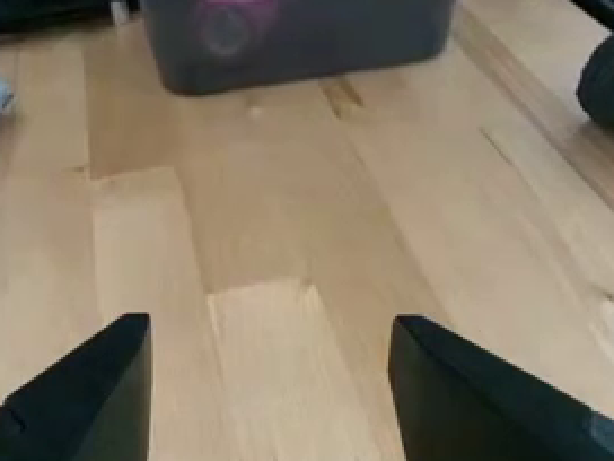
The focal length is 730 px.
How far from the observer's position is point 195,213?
37.1cm

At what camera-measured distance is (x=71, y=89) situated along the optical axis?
1.537ft

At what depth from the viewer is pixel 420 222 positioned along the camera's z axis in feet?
1.21

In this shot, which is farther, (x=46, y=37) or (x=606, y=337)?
(x=46, y=37)

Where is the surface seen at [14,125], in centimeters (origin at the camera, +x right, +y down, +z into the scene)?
(-18.4, -6.6, 43.8)

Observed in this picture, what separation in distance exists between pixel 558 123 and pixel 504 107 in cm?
3.1

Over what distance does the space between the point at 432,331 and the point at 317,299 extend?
0.22 metres

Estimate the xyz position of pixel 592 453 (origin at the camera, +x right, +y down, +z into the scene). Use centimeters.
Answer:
(2.6, 2.0, 7.1)

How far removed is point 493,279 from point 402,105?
149 millimetres

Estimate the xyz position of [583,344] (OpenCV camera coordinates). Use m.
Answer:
(0.108, 0.045, 0.310)

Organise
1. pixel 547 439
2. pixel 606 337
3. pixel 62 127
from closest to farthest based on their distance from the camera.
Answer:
pixel 547 439
pixel 606 337
pixel 62 127

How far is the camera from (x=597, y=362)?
0.30 metres

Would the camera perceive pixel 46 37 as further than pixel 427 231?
Yes

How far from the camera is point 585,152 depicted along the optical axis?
1.349 ft

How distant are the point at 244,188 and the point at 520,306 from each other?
147 millimetres

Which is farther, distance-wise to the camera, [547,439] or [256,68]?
[256,68]

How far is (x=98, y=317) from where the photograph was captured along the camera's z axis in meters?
0.32

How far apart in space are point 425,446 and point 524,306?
0.792ft

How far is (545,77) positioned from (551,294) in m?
0.19

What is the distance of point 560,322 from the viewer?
31.8 cm

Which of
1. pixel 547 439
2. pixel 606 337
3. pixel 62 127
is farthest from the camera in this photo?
pixel 62 127

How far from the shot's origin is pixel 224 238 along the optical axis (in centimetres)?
35.8

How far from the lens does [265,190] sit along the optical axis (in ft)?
1.27
